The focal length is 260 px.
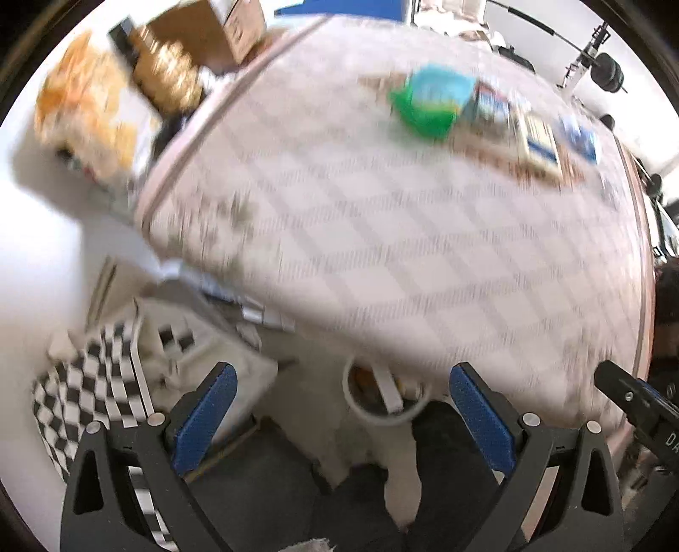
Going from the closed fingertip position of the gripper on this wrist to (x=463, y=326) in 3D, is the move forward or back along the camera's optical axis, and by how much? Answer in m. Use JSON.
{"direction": "forward", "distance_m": 0.105}

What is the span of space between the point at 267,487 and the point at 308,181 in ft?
2.499

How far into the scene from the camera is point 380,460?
838 millimetres

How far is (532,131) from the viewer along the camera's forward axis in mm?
269

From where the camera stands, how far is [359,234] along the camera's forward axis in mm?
260

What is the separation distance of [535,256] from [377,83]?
13.13 inches

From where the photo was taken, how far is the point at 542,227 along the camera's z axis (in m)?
0.250

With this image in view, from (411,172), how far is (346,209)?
3.58 inches

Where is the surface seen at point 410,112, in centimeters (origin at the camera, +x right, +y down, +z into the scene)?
(8.4, -21.5, 25.9)

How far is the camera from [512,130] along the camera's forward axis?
28.1cm

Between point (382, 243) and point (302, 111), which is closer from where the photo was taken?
point (382, 243)

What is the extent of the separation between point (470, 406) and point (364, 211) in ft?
0.721

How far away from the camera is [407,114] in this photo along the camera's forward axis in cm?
26.8

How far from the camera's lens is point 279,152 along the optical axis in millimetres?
289

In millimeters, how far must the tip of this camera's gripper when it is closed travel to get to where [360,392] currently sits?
688

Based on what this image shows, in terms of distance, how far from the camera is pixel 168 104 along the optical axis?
0.922 feet

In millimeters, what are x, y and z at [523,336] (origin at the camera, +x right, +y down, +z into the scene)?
(196, 52, 227)

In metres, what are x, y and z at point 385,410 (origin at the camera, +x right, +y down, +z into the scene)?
(0.129, 0.364, 0.707)

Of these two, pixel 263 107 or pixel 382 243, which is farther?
pixel 263 107

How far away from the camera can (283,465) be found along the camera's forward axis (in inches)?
27.82

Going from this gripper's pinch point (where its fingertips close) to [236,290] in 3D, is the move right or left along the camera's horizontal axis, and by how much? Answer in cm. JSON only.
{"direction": "left", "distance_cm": 11.8}

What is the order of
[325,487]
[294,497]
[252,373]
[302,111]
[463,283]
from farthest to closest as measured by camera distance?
1. [325,487]
2. [294,497]
3. [252,373]
4. [302,111]
5. [463,283]

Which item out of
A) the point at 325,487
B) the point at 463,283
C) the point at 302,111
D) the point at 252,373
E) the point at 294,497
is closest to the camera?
the point at 463,283

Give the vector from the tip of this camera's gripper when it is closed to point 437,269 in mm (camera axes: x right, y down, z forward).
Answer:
(96, -53, 117)

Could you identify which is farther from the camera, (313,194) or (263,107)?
(263,107)

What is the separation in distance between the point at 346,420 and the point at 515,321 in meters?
0.819

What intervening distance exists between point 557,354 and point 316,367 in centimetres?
83.1
